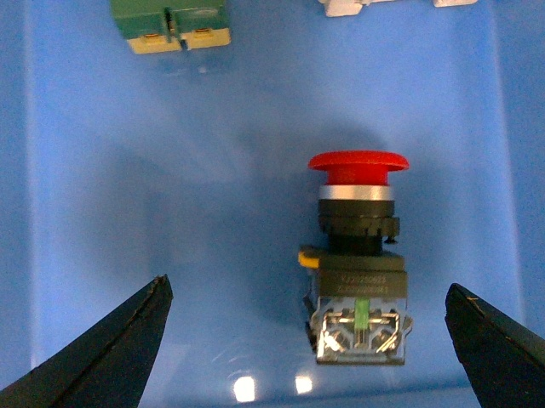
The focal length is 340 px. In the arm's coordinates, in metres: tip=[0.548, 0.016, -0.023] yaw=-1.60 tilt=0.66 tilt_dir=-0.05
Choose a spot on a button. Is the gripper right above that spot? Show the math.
Button: pixel (358, 255)
Spot straight below the gripper: (287, 272)
Error right in the picture ~ 0.022 m
Error up in the picture ~ 0.008 m
Picture right, in the arm's axes = (cos(yaw), sin(yaw)) = (cos(-1.60), sin(-1.60)) = (-0.029, -1.000)
Picture up, in the arm's axes = (-sin(yaw), cos(yaw)) = (1.000, -0.029)
Move = error right * picture right + error up * picture up = 0.022 * (-0.029, -1.000) + 0.008 * (1.000, -0.029) = (0.007, -0.022) m
Target = tip + move = (0.548, 0.016) + (0.007, -0.022) = (0.555, -0.006) m
Length of the move = sqrt(0.007**2 + (-0.022)**2) = 0.023 m
Lined up (within 0.02 m)? 0.023 >= 0.02, so no
